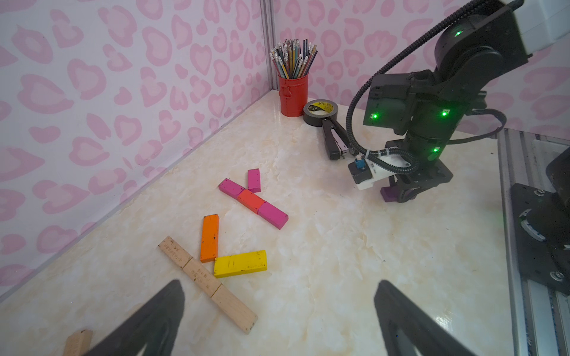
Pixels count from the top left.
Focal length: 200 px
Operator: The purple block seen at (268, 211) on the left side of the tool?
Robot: yep
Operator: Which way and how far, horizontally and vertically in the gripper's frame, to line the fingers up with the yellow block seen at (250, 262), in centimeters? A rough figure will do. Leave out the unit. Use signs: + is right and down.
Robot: -5, 19
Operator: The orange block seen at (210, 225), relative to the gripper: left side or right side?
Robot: left
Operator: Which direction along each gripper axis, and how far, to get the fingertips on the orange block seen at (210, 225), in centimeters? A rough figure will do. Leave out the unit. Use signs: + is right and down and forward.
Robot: -14, 18, 25
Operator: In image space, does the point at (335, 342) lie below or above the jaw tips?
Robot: below
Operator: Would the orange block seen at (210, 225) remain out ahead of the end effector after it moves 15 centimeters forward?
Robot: yep
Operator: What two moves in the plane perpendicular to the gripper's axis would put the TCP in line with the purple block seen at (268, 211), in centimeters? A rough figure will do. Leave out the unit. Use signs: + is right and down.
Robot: -2, 16
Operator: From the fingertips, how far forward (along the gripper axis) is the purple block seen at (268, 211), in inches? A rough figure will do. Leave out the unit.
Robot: 11
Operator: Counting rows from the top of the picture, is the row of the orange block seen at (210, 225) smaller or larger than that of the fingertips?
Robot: smaller
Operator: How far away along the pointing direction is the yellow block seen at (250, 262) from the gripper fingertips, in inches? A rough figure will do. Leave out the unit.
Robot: 7
